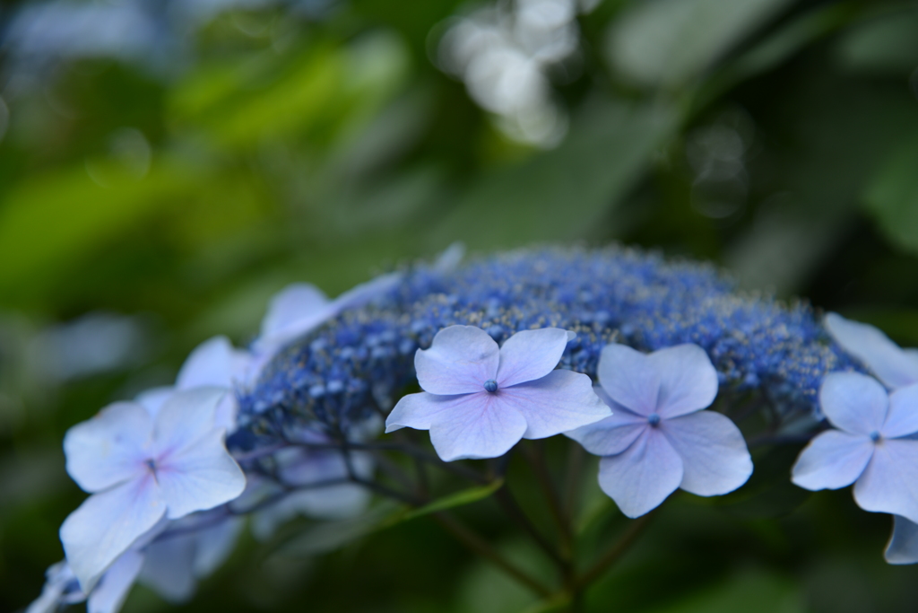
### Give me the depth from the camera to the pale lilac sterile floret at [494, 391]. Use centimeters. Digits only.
16.4

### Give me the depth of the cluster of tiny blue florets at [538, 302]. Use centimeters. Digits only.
19.2

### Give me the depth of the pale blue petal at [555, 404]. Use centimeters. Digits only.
16.2

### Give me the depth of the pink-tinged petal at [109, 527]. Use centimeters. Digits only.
17.9

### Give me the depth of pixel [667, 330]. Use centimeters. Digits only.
18.5

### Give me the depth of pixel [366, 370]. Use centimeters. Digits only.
18.7

